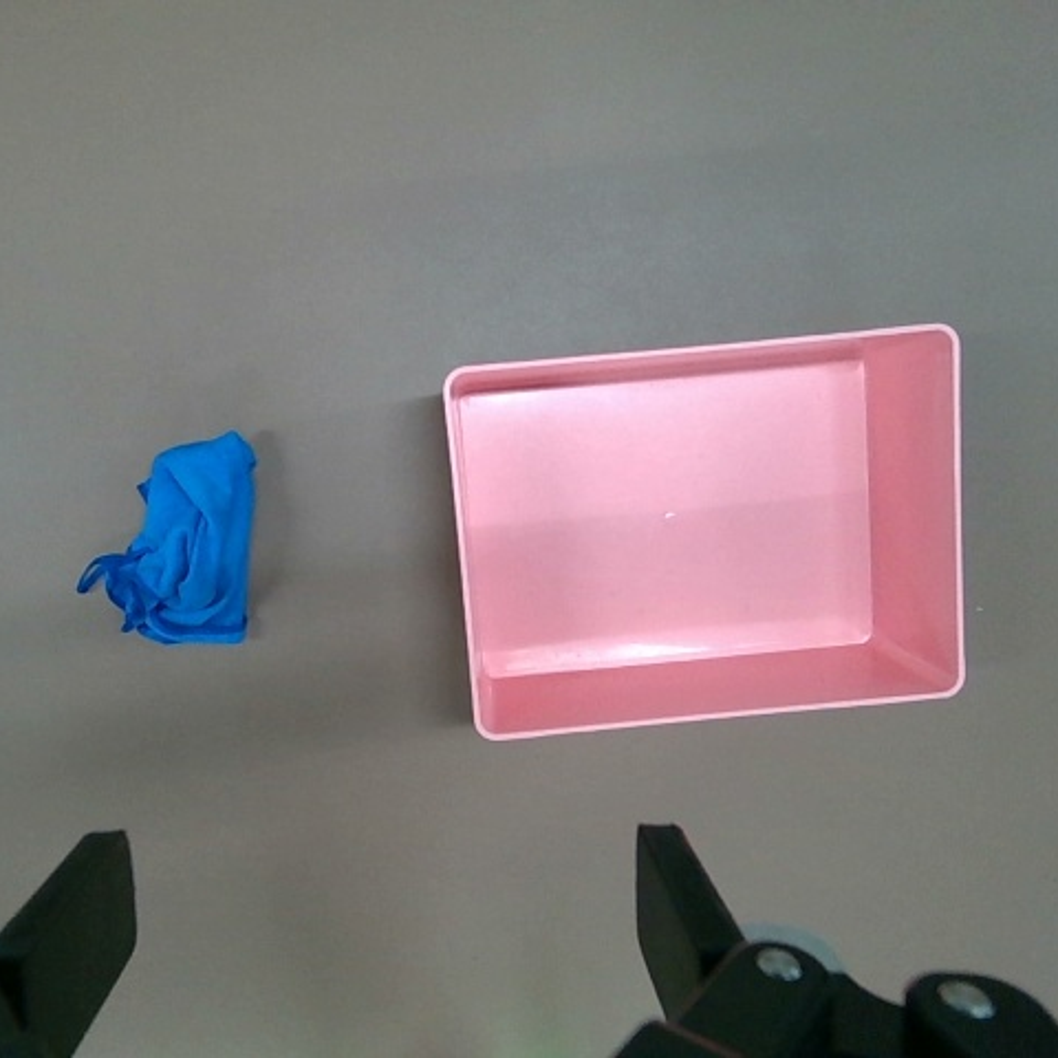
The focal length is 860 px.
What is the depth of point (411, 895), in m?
0.676
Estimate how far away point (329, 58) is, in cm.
58.7
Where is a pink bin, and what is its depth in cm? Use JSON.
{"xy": [911, 519], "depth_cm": 58.5}
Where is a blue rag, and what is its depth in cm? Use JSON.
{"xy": [188, 543], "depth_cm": 59.5}
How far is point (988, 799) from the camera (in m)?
0.664
